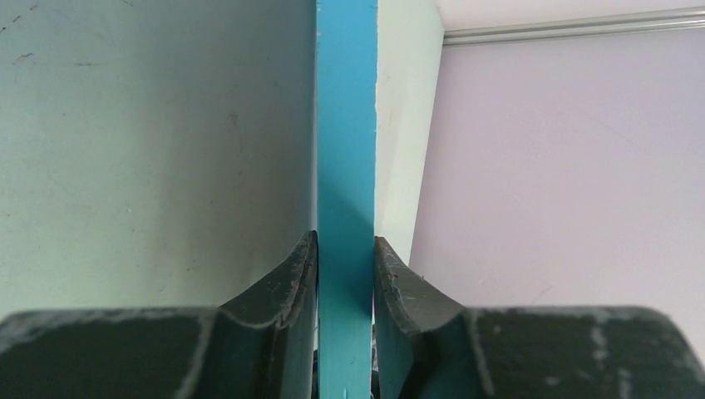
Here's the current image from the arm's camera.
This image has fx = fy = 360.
Is the distance from the camera to the surface at (165,290) greater than the distance to the surface at (460,210)? Yes or no?
Answer:
No
How far into the scene is the surface at (81,301), counting from the camera?
Answer:
23.4 centimeters
Give the depth of the surface at (383,154) relative to the camera.
Answer:
64.3 centimeters
distance camera the surface at (310,179)
Answer:
44.9 centimeters
The surface at (22,127) is how far from the camera?
Answer:
19.6 centimeters
What distance separates the surface at (168,288) from the camera?
Answer:
29.1 centimeters
